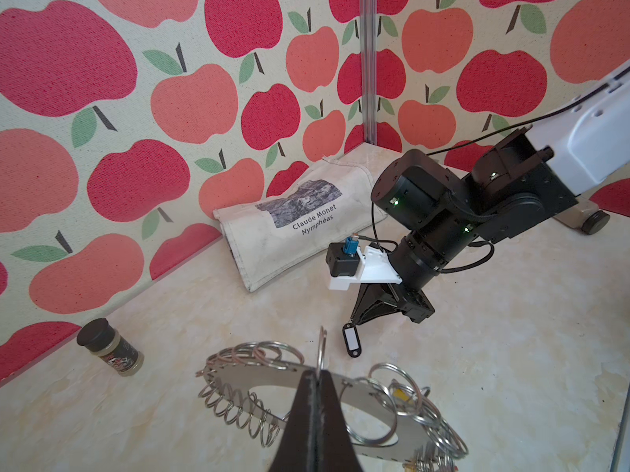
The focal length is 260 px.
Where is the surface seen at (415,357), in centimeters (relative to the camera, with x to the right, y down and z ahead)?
(15.2, 17.1, 40.1)

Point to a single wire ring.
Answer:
[321,347]

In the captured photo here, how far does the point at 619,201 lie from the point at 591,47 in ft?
1.010

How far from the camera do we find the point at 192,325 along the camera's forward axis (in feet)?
1.657

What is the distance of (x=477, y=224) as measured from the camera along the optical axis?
0.274m

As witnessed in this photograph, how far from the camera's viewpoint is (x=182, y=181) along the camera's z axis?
598 millimetres

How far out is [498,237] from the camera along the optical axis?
0.271m

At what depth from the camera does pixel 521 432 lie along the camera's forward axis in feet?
1.060

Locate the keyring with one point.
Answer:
(352, 341)

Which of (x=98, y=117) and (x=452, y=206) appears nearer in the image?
(x=452, y=206)

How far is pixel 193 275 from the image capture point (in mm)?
599

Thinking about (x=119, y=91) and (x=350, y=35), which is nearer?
(x=119, y=91)

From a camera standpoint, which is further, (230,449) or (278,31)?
(278,31)

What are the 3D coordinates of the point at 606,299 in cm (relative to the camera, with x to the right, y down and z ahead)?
(45.7, 9.3, 41.5)

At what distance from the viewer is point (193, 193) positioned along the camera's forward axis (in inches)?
24.64

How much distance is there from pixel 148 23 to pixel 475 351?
740mm

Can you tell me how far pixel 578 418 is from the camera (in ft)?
1.063

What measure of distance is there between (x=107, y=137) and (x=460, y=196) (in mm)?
582

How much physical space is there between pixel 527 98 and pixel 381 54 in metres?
0.412
